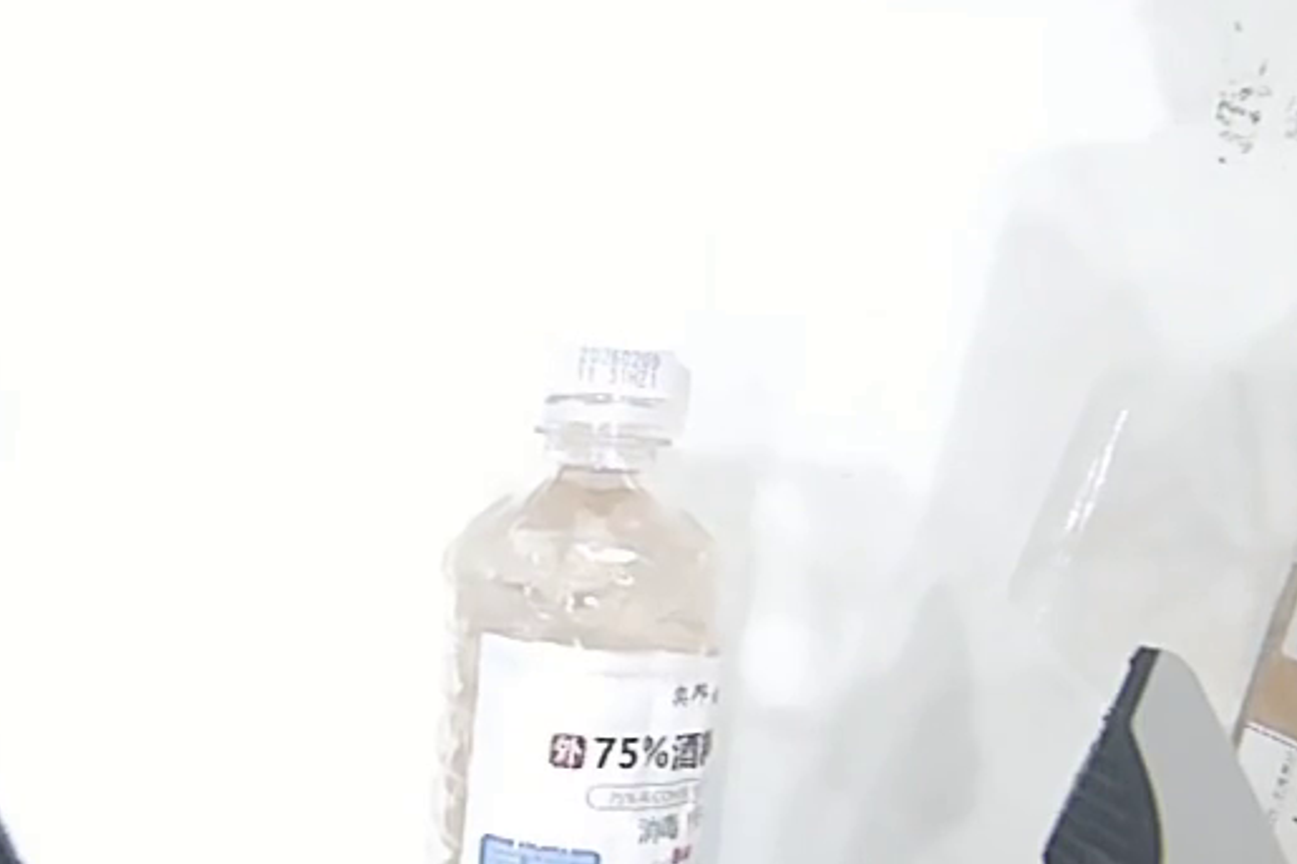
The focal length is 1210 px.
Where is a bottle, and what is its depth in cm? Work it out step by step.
Pixel: (580, 588)
Endpoints: (445, 734), (712, 755)
Apparent size = sqrt((712 - 445)^2 + (755 - 734)^2) = 268 px
Actual size: about 5.9 cm
Distance from the camera = focal length * actual size / apparent size = 1210 * 5.9 / 268 = 26.6 cm
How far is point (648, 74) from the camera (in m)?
0.290
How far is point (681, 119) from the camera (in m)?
0.292
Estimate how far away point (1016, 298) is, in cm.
29.5
